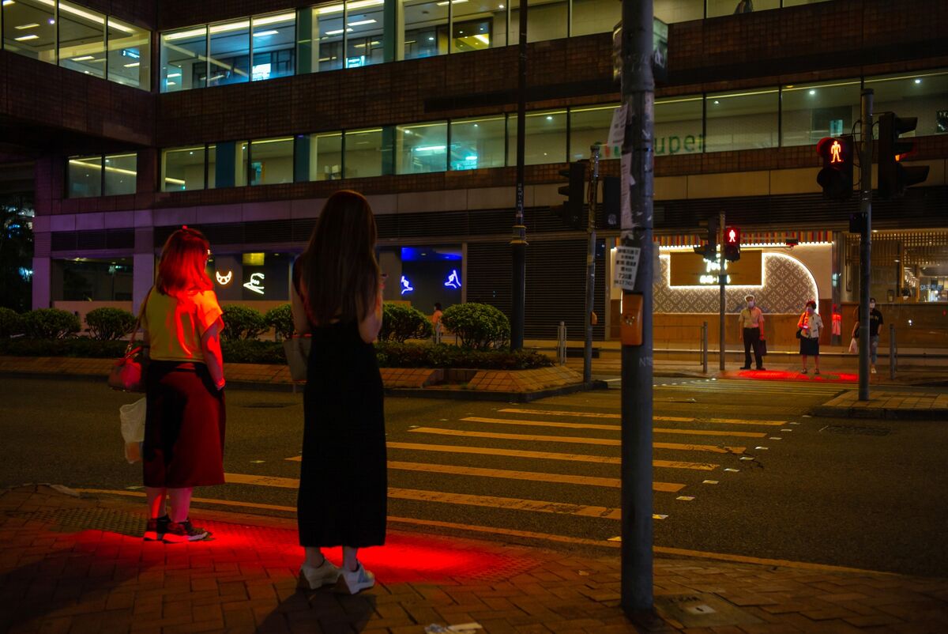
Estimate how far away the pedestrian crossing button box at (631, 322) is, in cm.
417.2
